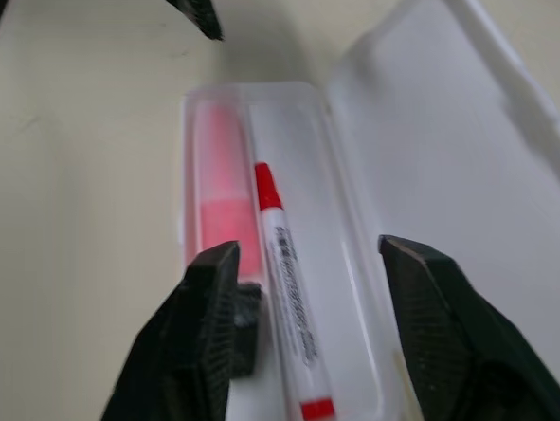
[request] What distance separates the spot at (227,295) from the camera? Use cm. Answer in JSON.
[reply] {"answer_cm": 8.6}
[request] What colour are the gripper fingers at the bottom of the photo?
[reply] The gripper fingers are black.
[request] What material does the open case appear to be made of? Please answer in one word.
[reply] Plastic
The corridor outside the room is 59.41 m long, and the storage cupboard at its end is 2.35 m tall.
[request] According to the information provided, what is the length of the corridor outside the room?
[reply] The corridor outside the room is 59.41 m long.
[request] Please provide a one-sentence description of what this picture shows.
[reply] The picture shows an open case on a pale surface, holding a white marker with red ends, a pink object and a dark object, with black gripper fingers in the foreground.
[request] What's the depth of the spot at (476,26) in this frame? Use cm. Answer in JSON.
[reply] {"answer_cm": 16.0}
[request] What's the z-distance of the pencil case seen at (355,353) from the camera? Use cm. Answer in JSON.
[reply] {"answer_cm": 16.7}
